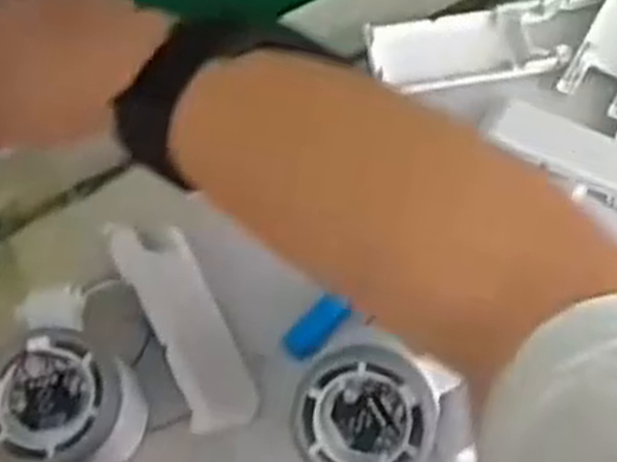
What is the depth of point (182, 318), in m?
0.461
